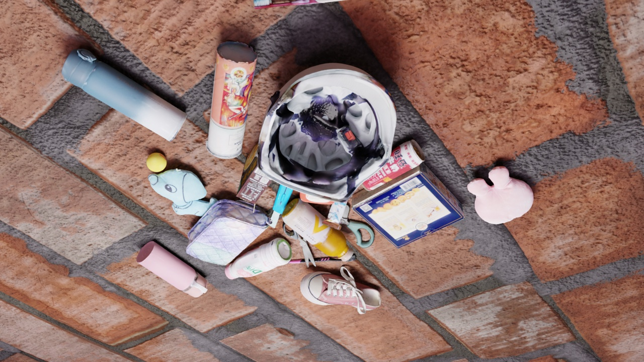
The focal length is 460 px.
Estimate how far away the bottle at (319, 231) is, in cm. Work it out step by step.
Edge pixels: (286, 206), (351, 257)
Real size across the view ≈ 19.2 cm
Apparent size = √((351 - 286)² + (257 - 206)²) = 83 px
Depth = focal length · real size / apparent size = 460 · 19.2 / 83 = 106.4 cm
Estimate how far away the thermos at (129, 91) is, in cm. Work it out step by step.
Edge pixels: (66, 59), (180, 128)
Real size across the view ≈ 24.6 cm
Apparent size = √((180 - 66)² + (128 - 59)²) = 133 px
Depth = focal length · real size / apparent size = 460 · 24.6 / 133 = 85.1 cm
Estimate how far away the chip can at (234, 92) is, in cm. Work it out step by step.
Edge pixels: (238, 41), (224, 158)
Real size across the view ≈ 21.5 cm
Apparent size = √((238 - 224)² + (158 - 41)²) = 118 px
Depth = focal length · real size / apparent size = 460 · 21.5 / 118 = 83.8 cm
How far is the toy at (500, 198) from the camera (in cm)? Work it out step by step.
Edge pixels: (477, 213), (527, 183)
Real size across the view ≈ 12.4 cm
Apparent size = √((527 - 477)² + (213 - 183)²) = 58 px
Depth = focal length · real size / apparent size = 460 · 12.4 / 58 = 98.3 cm
